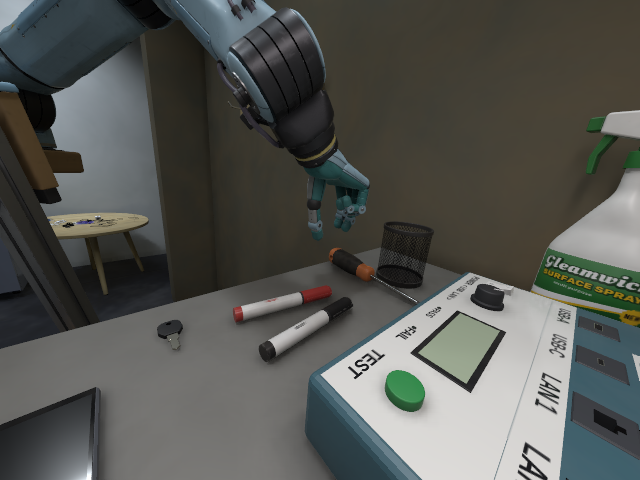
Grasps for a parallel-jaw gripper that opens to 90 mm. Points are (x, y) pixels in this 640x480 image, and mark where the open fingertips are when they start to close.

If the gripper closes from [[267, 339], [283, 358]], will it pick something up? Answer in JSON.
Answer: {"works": false, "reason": "off_balance"}

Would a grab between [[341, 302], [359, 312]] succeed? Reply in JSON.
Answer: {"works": false, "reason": "off_balance"}

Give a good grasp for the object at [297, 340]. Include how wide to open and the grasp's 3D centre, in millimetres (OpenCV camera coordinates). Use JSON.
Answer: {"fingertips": [[293, 319], [328, 342]], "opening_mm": 54, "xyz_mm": [-11, 103, 262]}

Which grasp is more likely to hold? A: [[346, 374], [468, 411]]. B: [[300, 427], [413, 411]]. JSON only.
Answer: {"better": "A", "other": "slips"}

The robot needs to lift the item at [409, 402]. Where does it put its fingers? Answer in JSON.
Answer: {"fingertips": [[368, 374], [445, 412]]}

